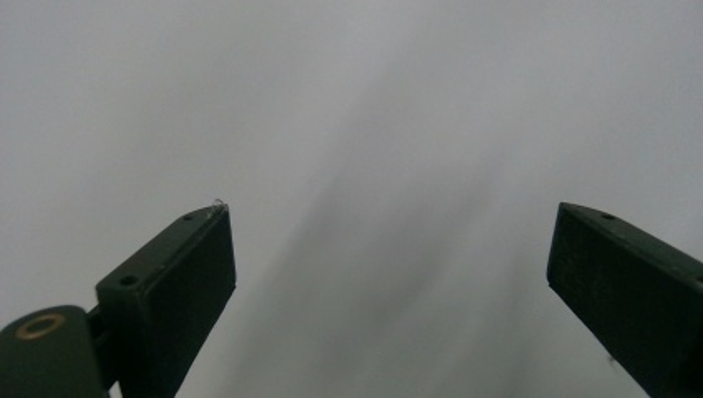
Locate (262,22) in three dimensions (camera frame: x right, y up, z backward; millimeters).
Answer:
(-36, 72, -147)

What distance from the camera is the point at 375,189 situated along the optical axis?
13.5 centimetres

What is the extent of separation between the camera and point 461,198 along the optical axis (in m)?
0.132

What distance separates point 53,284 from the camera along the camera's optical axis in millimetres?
149

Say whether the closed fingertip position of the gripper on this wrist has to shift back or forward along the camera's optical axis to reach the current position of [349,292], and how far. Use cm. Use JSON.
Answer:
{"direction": "forward", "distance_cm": 2.0}

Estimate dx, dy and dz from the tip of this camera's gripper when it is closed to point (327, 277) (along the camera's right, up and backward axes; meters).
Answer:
(-0.019, -0.022, -0.021)

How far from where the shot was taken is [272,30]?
0.146m

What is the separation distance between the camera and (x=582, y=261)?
3.09 inches

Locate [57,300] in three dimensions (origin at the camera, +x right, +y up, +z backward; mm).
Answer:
(-122, -42, -148)

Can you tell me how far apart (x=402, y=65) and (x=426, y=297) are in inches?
3.44

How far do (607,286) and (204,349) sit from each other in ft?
0.439

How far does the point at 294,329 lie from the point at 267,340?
0.037 ft

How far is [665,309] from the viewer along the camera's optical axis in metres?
0.060

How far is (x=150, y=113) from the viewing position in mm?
149

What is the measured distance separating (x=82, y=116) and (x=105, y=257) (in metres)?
0.061

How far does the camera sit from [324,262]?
0.443 feet

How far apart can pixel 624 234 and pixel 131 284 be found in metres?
0.093

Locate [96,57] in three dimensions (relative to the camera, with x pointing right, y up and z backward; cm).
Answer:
(-11.0, 6.1, -15.4)

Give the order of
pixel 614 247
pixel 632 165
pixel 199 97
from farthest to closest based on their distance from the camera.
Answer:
pixel 199 97 → pixel 632 165 → pixel 614 247

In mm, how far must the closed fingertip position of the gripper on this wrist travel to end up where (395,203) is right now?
22

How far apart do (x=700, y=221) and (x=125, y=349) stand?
6.74 inches

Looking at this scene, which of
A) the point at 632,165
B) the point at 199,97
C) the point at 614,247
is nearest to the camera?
the point at 614,247

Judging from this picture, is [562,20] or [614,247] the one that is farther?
[562,20]

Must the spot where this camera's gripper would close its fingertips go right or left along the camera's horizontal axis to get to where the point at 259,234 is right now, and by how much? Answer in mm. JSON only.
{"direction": "left", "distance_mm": 45}

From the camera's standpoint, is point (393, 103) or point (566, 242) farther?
point (393, 103)

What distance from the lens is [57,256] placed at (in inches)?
5.89
